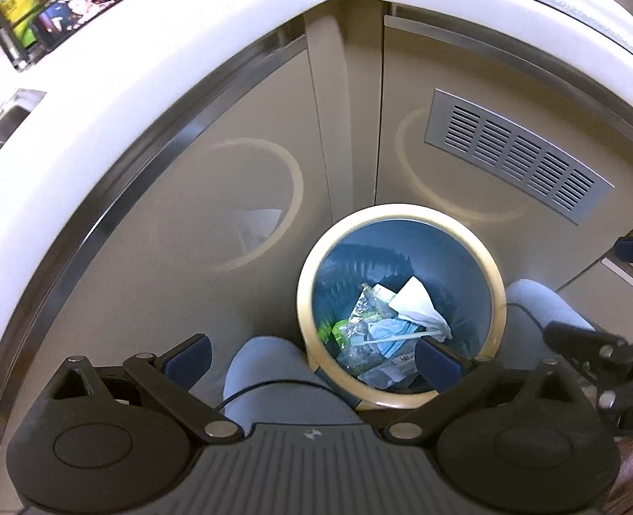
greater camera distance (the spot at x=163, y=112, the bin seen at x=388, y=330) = bin seen at x=388, y=330
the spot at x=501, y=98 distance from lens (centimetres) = 24.8
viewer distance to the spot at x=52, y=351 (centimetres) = 14.6
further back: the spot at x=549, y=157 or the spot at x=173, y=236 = spot at x=549, y=157
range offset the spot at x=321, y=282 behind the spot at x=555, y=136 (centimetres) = 23.5
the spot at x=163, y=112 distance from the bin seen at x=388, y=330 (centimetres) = 52.3
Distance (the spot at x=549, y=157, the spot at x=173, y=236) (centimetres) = 37.9
